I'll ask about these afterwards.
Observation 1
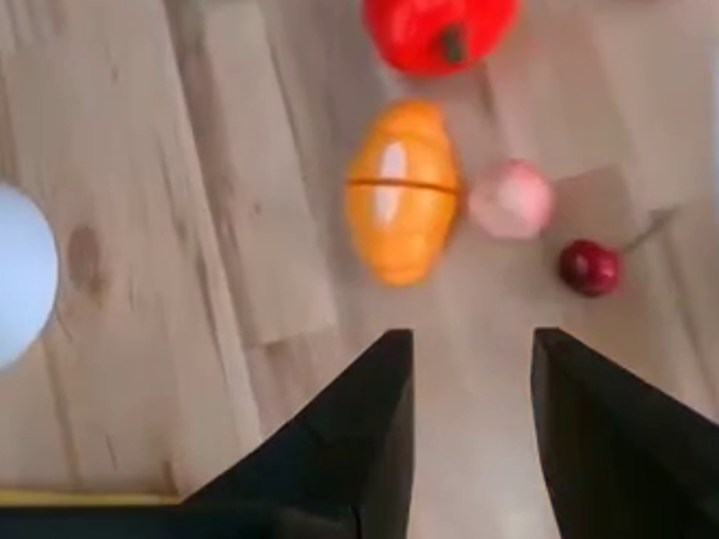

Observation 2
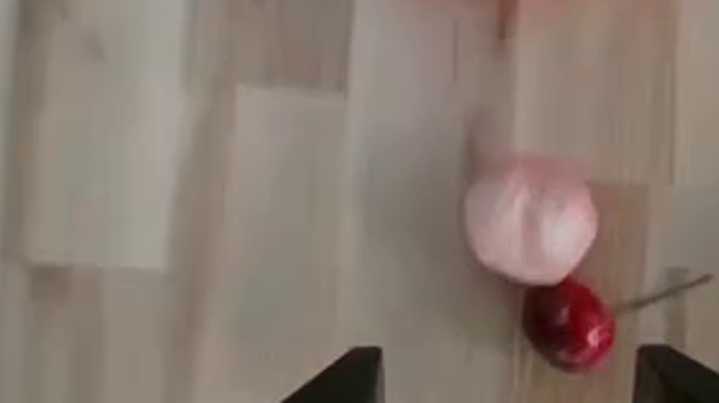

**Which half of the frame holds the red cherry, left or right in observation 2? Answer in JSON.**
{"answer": "right"}

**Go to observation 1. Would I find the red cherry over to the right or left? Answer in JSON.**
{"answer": "right"}

